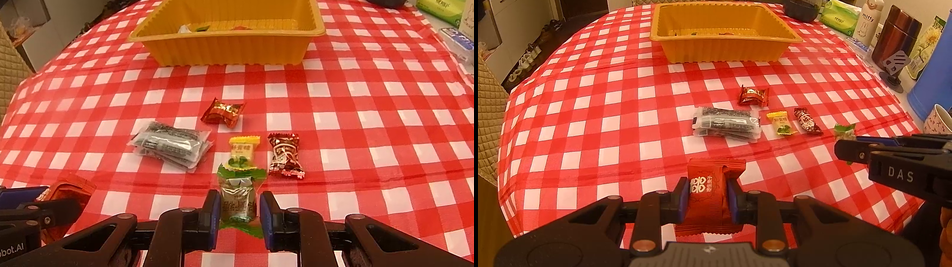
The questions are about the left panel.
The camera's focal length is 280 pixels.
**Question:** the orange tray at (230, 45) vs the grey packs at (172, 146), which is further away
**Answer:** the orange tray

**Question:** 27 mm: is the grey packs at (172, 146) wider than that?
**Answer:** yes

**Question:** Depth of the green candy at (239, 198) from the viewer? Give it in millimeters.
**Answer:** ~139 mm

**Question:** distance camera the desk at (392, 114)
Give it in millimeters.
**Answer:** ~311 mm

